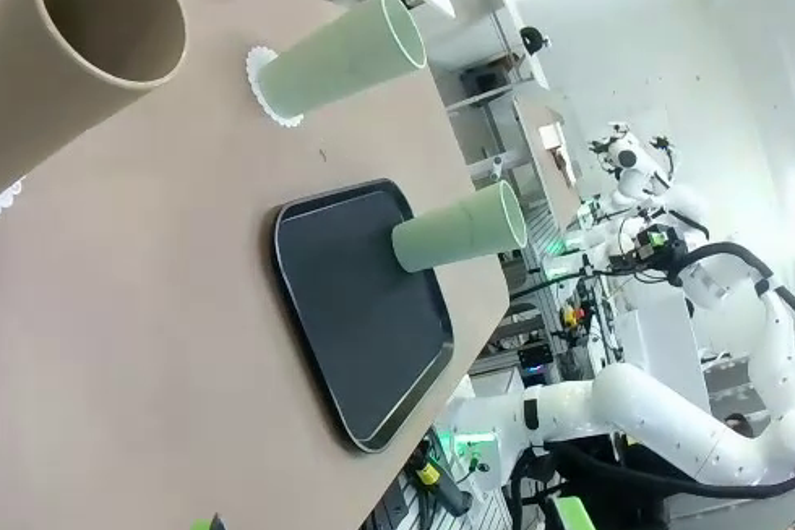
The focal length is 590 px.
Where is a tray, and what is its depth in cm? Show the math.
Location: (373, 323)
Opposite edges: (326, 195), (408, 415)
Span in the image = sqrt((408 - 326)^2 + (415 - 195)^2) = 235 px
Real span ≈ 25.8 cm
Distance = focal length * real span / span in the image = 590 * 25.8 / 235 = 64.8 cm
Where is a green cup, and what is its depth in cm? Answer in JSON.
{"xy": [367, 47], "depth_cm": 50.9}
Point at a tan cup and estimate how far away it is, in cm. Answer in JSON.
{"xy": [75, 64], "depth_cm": 18.0}
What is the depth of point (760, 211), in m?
4.18
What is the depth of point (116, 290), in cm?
35.9
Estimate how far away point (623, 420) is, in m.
0.95
